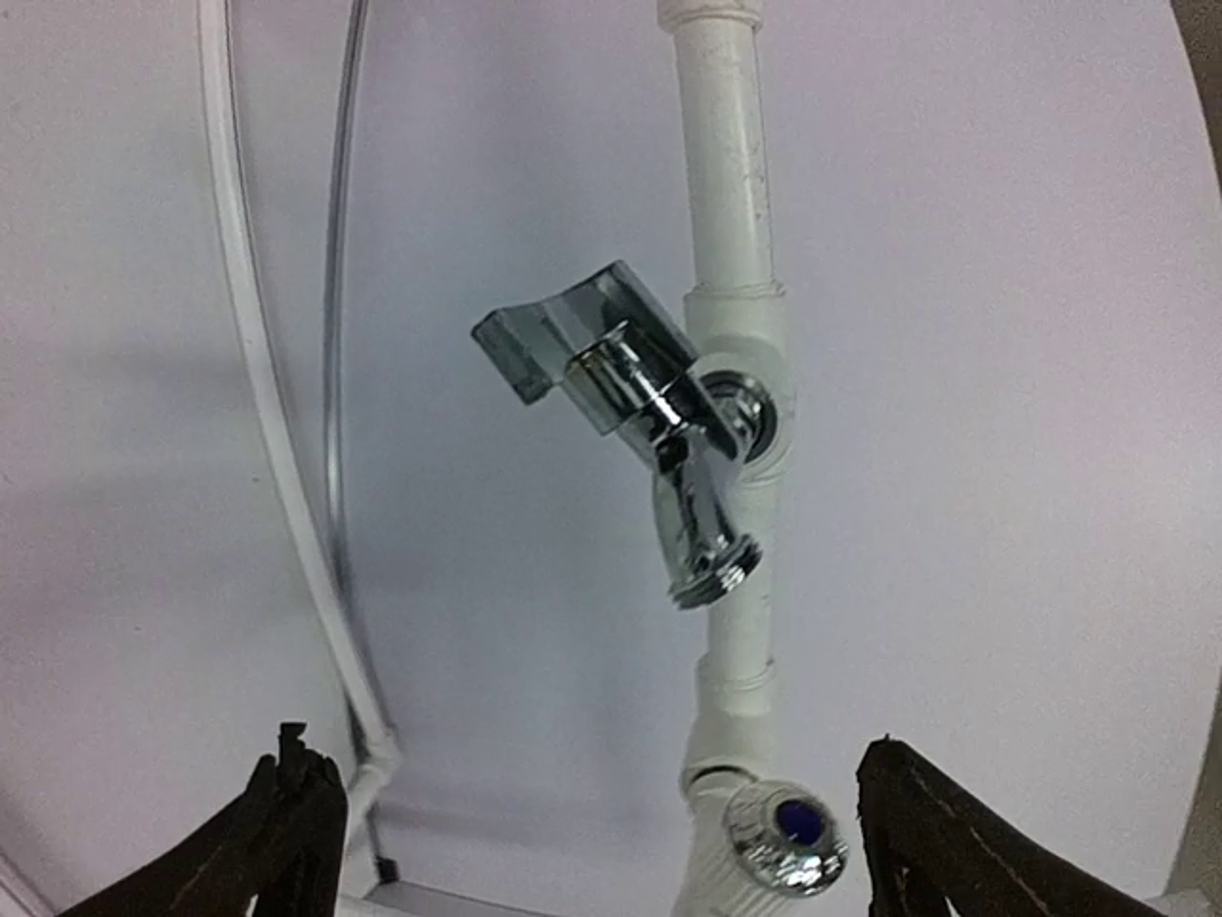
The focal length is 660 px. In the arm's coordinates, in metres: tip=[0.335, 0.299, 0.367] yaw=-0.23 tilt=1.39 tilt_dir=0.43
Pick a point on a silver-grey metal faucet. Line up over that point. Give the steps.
Silver-grey metal faucet: at (600, 342)
Spot straight below the gripper: left of the picture
Gap right in the picture ≈ 0.025 m
Gap up in the picture ≈ 0.082 m
Picture right, in the arm's axes = (cos(yaw), sin(yaw)) = (cos(-0.23), sin(-0.23)) = (0.974, -0.228)
Picture up, in the arm's axes = (-sin(yaw), cos(yaw)) = (0.228, 0.974)
Move = gap right × picture right + gap up × picture up = 0.025 × (0.974, -0.228) + 0.082 × (0.228, 0.974) = (0.043, 0.074) m
New position = tip + move = (0.335, 0.299) + (0.043, 0.074) = (0.378, 0.373) m
Length of the move = √(0.043² + 0.074²) = 0.086 m
Lined up to begin with (within 0.02 m)? 0.086 ≥ 0.02, so no
